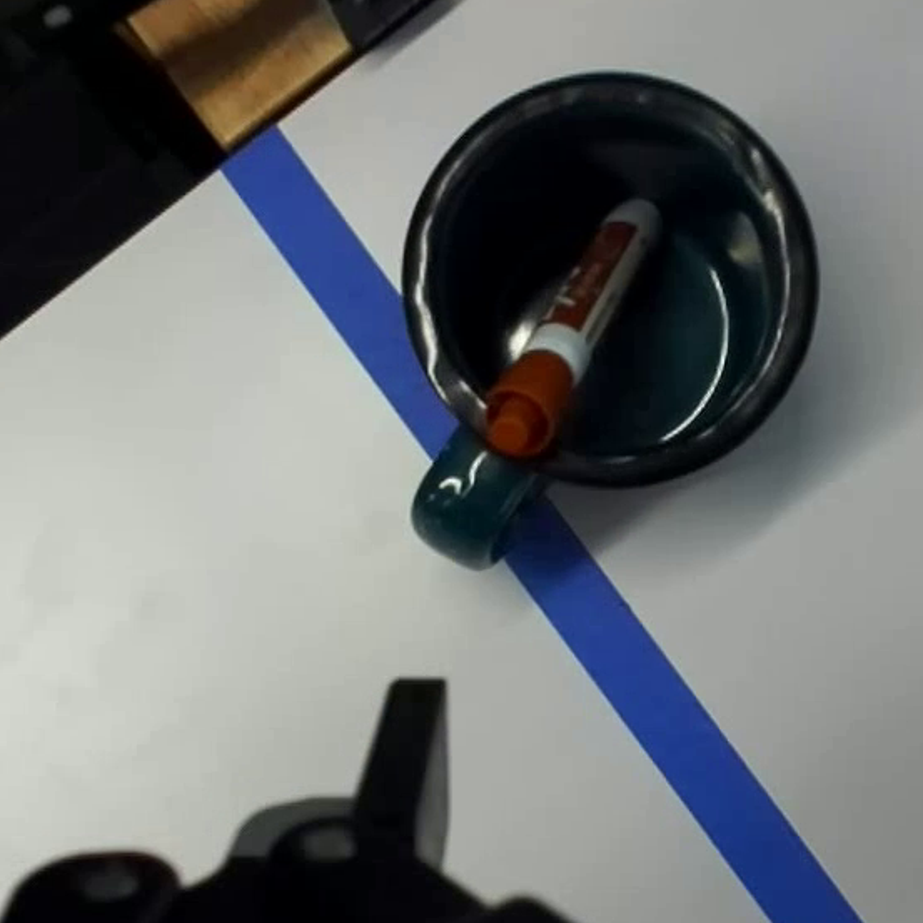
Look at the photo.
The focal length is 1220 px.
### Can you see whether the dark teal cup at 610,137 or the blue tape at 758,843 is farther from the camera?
It's the blue tape.

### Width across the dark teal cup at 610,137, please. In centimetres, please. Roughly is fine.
About 10 cm, judging by the image.

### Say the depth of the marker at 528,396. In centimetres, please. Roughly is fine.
29 cm or so.

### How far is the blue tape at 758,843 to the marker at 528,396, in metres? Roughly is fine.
Roughly 0.18 m in a straight line.

